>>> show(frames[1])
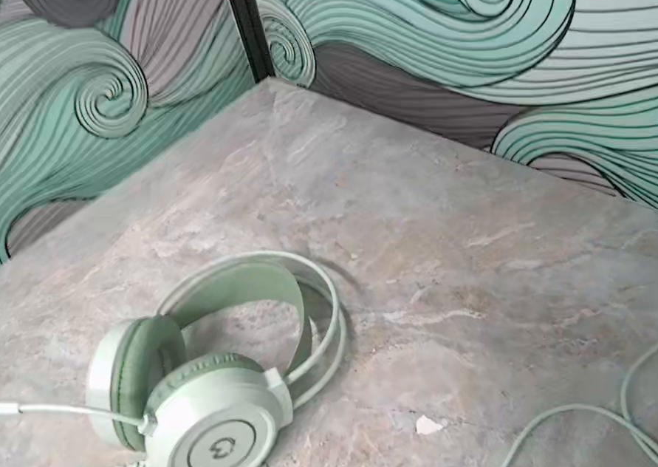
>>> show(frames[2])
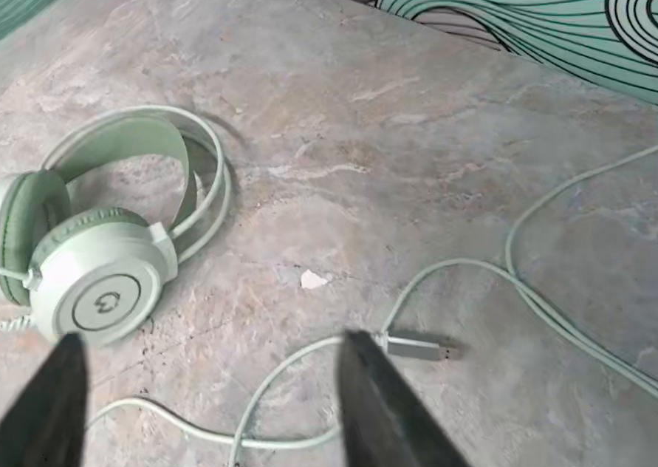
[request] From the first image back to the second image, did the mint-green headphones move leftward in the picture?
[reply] Yes.
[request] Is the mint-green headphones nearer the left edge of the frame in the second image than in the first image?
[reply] Yes.
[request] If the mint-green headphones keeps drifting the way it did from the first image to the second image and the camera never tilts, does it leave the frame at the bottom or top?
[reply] Top.
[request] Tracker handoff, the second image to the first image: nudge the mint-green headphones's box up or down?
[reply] Down.
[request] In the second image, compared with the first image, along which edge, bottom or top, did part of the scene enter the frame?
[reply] Bottom.
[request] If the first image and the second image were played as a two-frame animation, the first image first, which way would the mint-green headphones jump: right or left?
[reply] Left.
